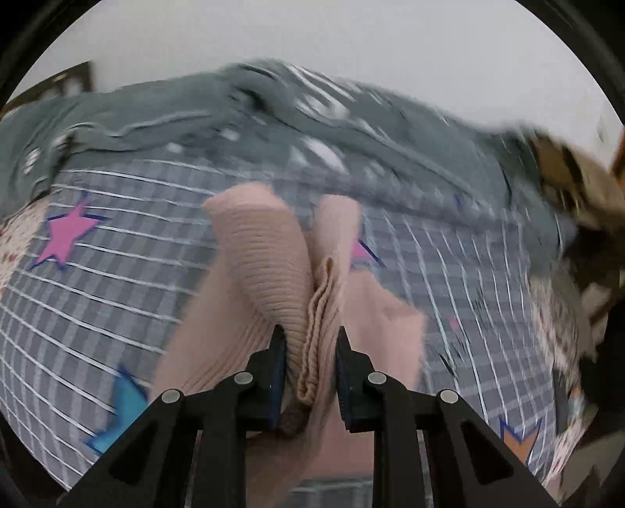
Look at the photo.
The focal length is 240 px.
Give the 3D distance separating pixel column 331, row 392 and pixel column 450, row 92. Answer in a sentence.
The distance of pixel column 331, row 392 from pixel column 450, row 92 is about 867 mm.

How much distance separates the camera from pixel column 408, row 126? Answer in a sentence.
In this image, the depth of pixel column 408, row 126 is roughly 404 mm.

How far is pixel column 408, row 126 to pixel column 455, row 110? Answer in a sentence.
A string stretched from pixel column 408, row 126 to pixel column 455, row 110 would measure 374 mm.

